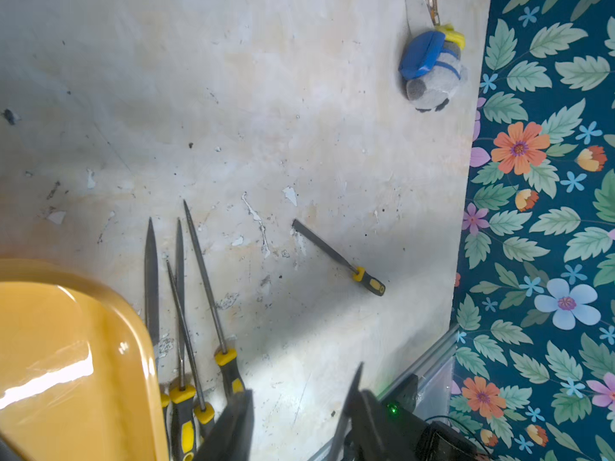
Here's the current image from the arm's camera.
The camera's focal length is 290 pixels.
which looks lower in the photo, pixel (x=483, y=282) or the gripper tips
The gripper tips.

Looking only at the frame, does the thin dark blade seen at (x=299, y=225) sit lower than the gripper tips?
No.

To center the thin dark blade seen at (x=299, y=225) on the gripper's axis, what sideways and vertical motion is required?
1.0 centimeters to the left, 2.3 centimeters down.

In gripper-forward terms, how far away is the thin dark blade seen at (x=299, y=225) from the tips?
18.9 centimeters.

